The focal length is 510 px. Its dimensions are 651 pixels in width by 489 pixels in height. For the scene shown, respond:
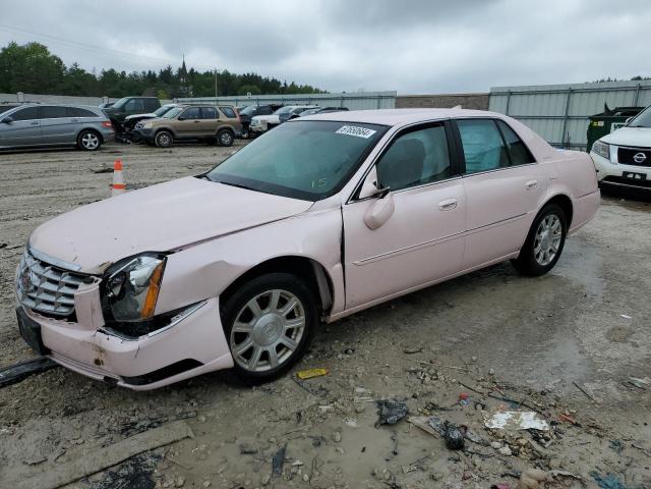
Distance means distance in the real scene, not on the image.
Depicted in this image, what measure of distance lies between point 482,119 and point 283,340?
8.89ft

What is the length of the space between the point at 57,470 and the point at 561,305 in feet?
13.1

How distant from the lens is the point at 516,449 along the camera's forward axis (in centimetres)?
262

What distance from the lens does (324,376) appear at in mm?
3305

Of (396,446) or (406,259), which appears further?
(406,259)

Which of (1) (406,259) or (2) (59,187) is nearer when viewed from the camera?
(1) (406,259)

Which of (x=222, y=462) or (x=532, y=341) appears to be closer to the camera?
(x=222, y=462)

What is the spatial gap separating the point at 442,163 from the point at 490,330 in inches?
53.8

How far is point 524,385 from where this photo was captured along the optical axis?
3213 millimetres

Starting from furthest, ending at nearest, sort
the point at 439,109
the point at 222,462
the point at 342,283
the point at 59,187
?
the point at 59,187 > the point at 439,109 > the point at 342,283 > the point at 222,462

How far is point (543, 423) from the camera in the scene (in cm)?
283

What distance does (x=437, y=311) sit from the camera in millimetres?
4305

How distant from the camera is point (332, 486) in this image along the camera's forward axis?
237 cm

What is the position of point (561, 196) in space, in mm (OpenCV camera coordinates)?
(2337, -477, 5012)

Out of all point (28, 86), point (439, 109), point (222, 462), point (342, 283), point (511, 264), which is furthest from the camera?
point (28, 86)

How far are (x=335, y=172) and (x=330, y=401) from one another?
154 centimetres

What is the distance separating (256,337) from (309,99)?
32191 mm

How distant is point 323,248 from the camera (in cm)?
319

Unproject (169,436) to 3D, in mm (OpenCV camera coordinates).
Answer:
(-825, 1013, 2680)

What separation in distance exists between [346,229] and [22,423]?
2154 mm

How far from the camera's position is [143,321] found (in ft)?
8.62

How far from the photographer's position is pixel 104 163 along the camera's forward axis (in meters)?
13.3

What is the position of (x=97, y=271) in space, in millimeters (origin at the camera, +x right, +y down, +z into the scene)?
(-1188, 140, 2639)
